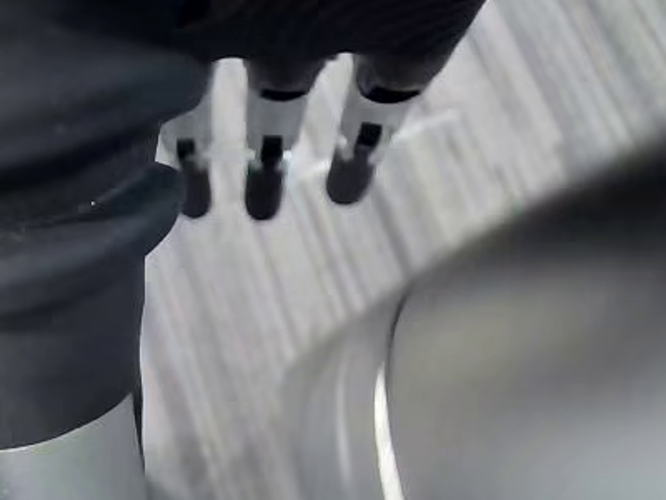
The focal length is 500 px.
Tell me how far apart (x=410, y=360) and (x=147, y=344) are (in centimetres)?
48.1

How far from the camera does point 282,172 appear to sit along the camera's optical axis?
180 mm

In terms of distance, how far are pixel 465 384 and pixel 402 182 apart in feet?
1.56

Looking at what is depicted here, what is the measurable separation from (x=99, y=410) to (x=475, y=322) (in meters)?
0.12

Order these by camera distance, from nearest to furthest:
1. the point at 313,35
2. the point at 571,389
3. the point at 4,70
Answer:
the point at 4,70 → the point at 313,35 → the point at 571,389

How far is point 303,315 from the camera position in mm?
575

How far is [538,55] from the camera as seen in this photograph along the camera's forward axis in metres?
0.64

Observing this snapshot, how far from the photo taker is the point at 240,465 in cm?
53.3

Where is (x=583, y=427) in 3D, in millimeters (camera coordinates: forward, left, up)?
(123, -56, -41)

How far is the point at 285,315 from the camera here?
57.5cm

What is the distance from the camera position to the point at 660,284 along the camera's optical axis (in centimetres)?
12.6

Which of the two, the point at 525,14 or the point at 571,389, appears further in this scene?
the point at 525,14

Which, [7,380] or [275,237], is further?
[275,237]

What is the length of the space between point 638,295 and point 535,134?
1.744 feet

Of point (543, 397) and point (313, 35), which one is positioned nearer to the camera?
point (313, 35)

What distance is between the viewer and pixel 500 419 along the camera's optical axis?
5.41 inches

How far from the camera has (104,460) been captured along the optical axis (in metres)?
0.06

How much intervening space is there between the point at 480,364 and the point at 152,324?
508 mm

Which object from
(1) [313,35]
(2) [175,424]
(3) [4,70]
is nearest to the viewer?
(3) [4,70]

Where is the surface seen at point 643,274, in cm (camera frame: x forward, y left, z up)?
(12.9, -7.0, -0.6)

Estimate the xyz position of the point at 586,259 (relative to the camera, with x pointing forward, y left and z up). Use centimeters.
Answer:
(14.0, -6.3, -0.3)

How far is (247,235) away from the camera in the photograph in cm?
60.2

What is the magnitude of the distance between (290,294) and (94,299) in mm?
531
